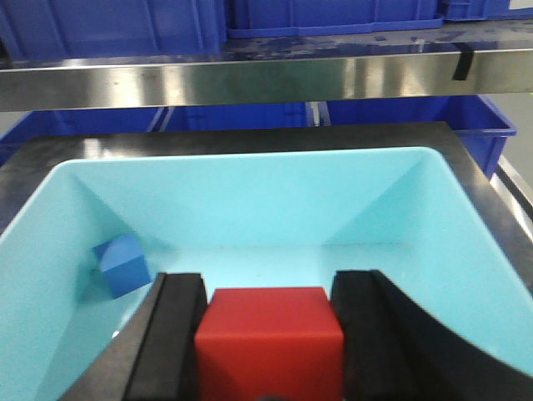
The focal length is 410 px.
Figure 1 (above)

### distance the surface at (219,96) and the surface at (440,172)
I'd say 33.1 cm.

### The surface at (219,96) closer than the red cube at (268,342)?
no

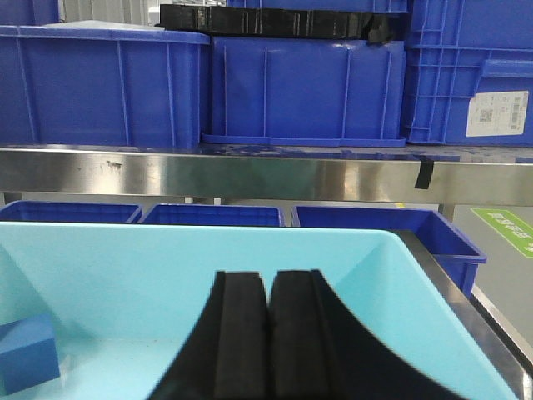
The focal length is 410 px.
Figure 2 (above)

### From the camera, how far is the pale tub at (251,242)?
I'd say 32.5 cm.

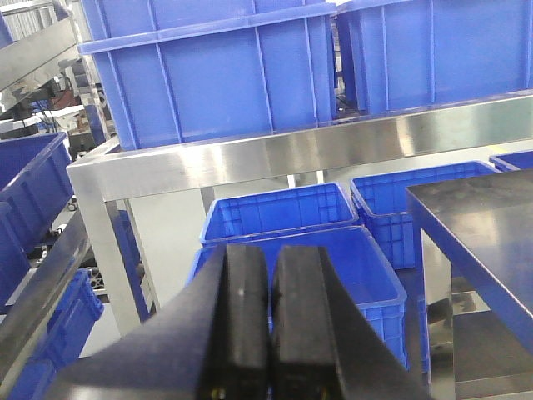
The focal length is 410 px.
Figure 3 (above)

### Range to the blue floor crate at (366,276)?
I'd estimate 97.1 cm.

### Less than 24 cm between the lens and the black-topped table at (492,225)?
no

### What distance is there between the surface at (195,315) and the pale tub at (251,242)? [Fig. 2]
It's about 7.8 cm.

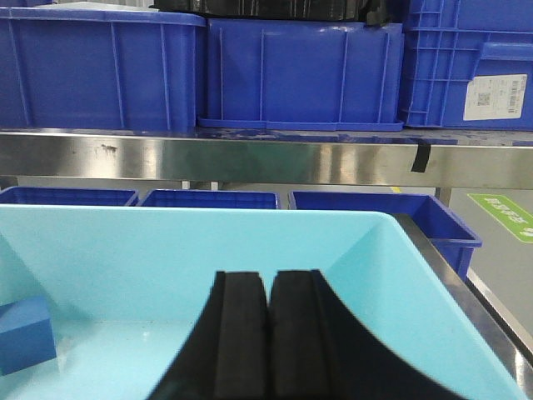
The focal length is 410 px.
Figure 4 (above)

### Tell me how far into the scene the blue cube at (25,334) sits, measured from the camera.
That's 28.4 cm.

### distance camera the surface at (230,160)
Somewhere near 54.7 cm.

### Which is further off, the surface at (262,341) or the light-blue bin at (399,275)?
Looks like the light-blue bin at (399,275).

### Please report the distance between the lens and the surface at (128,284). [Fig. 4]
The camera is 33.3 cm from the surface at (128,284).

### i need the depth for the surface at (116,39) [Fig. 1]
Looks like 58.8 cm.

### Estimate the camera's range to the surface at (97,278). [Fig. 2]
About 32.8 cm.

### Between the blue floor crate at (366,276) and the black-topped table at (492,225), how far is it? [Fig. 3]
About 55.4 cm apart.

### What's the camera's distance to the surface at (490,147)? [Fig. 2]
Looks like 73.9 cm.

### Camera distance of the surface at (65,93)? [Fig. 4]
Close to 58.0 cm.

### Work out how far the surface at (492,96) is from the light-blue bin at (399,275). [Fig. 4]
Estimated: 57.1 cm.

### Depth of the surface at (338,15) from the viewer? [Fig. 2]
67.4 cm.

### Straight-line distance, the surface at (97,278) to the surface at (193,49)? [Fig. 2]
Approximately 37.1 cm.

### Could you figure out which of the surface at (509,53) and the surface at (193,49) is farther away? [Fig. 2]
The surface at (509,53) is further away.

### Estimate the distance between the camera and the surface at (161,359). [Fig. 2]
I'd estimate 32.2 cm.

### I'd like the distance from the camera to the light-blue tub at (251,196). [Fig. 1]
The depth is 36.9 cm.

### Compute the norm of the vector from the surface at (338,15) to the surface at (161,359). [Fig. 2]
approx 57.8 cm

